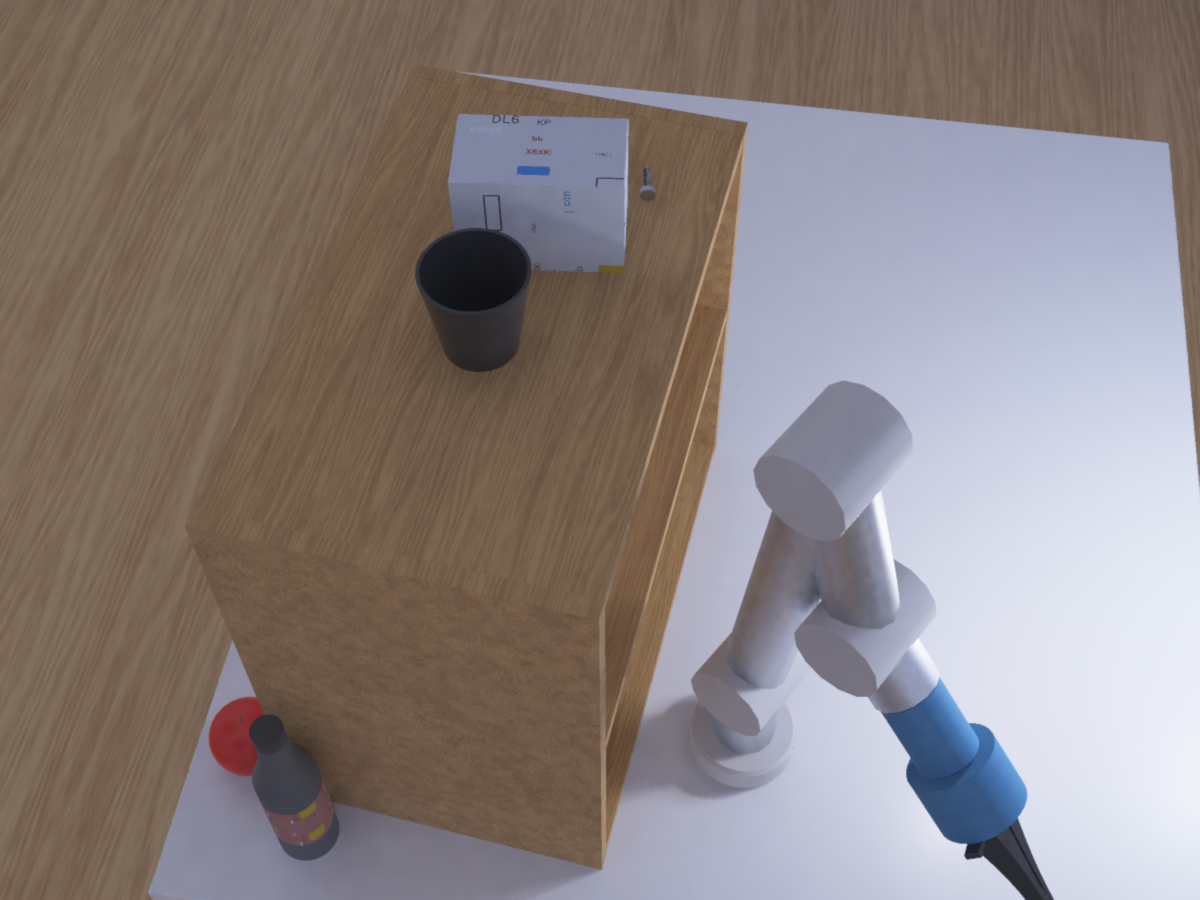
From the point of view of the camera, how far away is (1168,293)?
1.907 metres

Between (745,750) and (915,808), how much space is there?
0.180 metres

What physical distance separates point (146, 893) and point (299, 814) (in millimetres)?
1066

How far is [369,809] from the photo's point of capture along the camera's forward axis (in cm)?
151.2

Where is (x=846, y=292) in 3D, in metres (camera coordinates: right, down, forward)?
(0.309, -0.198, 1.911)

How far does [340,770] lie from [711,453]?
1.859 feet

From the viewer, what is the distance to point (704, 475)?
5.676 feet

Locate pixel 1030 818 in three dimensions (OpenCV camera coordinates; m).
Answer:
(0.426, 0.365, 1.508)

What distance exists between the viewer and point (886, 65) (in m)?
3.409

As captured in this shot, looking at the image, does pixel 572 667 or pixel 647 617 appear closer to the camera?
pixel 572 667

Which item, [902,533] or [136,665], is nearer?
[902,533]

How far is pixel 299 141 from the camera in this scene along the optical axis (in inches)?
129.00

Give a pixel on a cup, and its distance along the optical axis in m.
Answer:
[475,285], 1.220 m

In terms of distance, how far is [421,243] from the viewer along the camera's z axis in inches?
50.80

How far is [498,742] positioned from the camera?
1297 mm

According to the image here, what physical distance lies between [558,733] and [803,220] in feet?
3.129

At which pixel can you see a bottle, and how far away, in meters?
(292,792), 1.369 meters

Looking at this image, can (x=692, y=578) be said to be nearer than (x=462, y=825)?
No

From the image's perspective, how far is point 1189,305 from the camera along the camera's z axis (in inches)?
117.84
